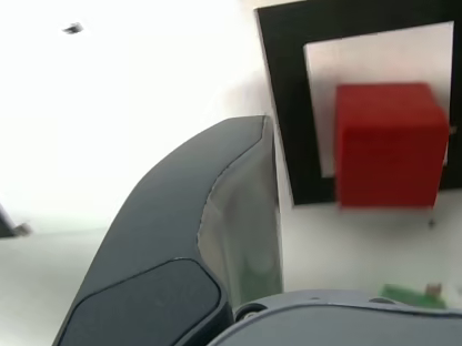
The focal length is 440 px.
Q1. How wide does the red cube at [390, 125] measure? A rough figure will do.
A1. The breadth of the red cube at [390, 125] is about 0.04 m.

